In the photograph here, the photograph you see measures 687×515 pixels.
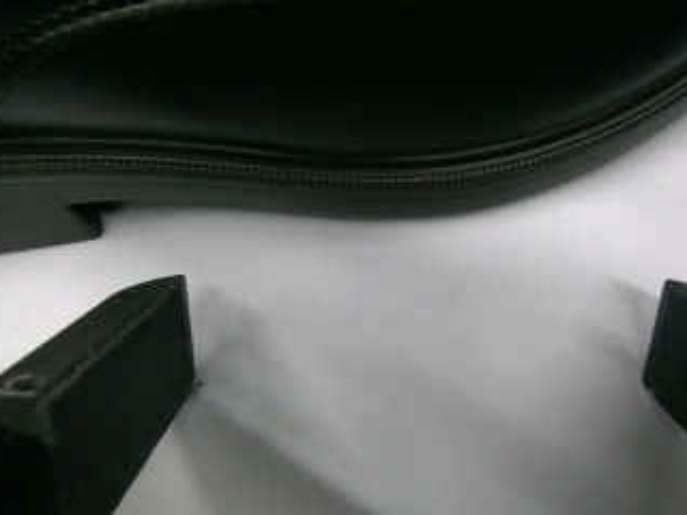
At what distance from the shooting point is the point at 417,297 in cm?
13.9

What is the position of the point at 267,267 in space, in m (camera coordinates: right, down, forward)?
(-0.023, 0.003, 0.146)

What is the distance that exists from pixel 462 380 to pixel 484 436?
0.61 inches

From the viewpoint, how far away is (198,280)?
0.146m

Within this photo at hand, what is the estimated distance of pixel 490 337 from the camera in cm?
13.3

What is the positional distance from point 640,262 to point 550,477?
0.070 metres

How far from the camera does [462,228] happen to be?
0.479ft

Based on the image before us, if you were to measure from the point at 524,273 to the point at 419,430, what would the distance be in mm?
56

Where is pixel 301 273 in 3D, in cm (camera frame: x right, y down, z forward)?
(-1.3, 0.5, 14.5)

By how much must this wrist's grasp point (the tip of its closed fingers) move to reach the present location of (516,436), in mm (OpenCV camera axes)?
(31, 42, 11)

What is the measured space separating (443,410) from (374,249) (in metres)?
0.052

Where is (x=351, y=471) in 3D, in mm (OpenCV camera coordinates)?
(2, 57, 123)

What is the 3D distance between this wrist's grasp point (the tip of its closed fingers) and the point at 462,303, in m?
0.033

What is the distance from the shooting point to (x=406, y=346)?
0.134 metres

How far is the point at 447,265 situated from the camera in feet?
0.466

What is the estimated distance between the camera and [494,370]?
0.129 meters

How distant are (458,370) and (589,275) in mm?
50

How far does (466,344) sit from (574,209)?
57 millimetres

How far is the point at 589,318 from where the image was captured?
132 millimetres

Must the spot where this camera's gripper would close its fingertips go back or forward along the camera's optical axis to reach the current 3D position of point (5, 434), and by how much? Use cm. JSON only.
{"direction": "back", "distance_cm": 5.4}

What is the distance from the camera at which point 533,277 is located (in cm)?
13.8

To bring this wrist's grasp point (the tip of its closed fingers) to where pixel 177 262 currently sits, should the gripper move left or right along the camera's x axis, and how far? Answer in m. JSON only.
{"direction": "left", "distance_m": 0.067}
